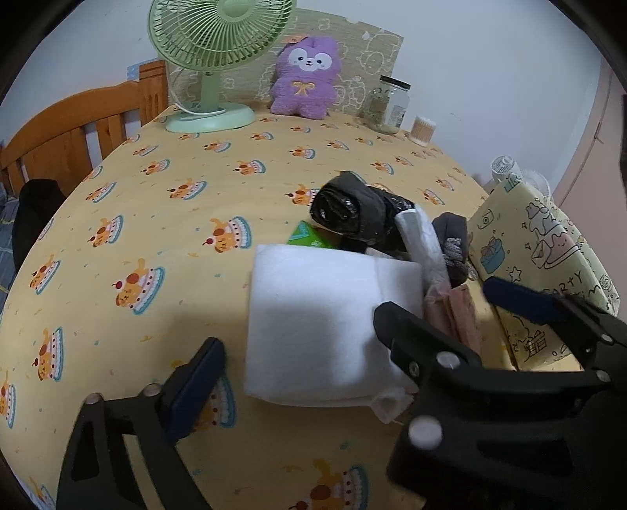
From the point at (384, 433) to the folded white cloth at (318, 317) it is 7.3 centimetres.
From the point at (348, 97) to the point at (204, 217) it is 54.4 centimetres.
From the point at (155, 347) to the point at (183, 329) it is 2.0 centimetres.
From the point at (325, 330) to the point at (455, 279) it is 10.2 centimetres.
